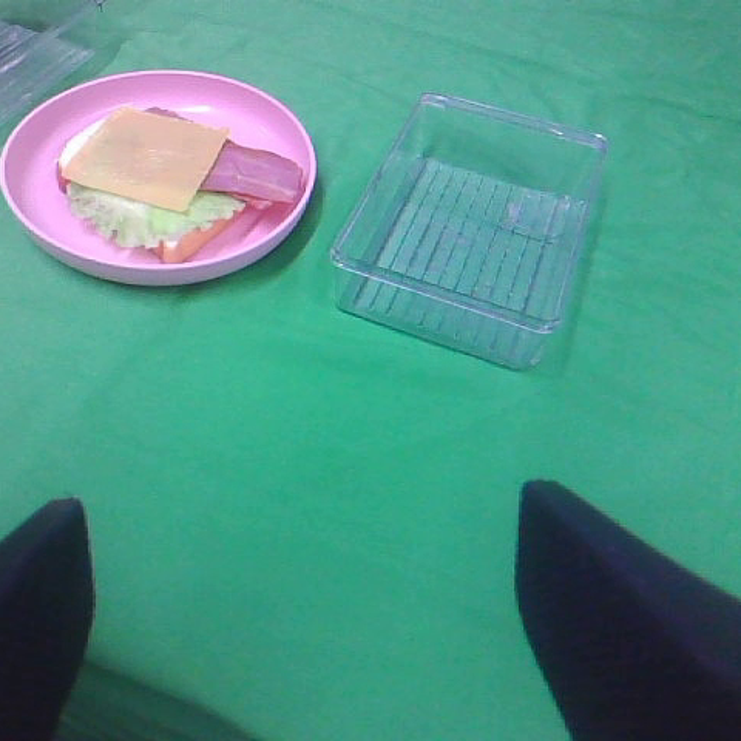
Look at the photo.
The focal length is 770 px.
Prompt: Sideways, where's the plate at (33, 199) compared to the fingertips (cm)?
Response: 15.5 to the left

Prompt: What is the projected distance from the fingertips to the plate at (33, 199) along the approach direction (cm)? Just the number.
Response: 39.0

